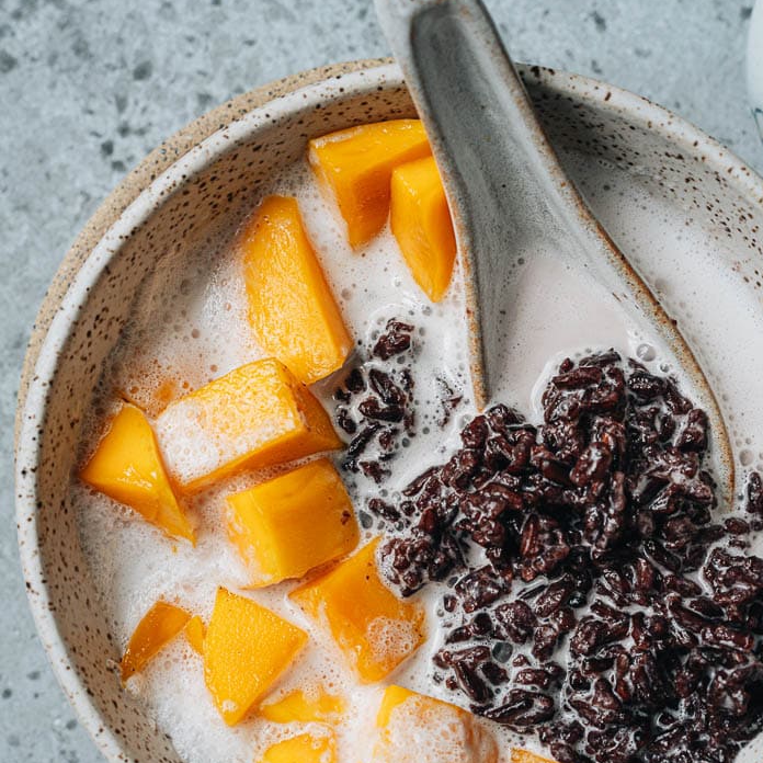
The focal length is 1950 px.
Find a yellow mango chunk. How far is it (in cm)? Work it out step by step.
Location: (291, 293)
Edge pixels: (262, 203), (318, 379)
Size in the image = √((318 − 262)² + (379 − 203)²) = 185 px
True size ≈ 3.4 cm
Distance = focal length × true size ÷ size in the image = 1950 × 3.4 ÷ 185 = 35.8 cm
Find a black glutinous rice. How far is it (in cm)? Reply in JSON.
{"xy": [602, 589], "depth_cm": 35.6}
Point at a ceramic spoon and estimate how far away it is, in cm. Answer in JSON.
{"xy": [503, 169], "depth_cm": 34.3}
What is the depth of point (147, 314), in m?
0.36
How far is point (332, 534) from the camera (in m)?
0.35
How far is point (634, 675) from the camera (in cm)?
35.1
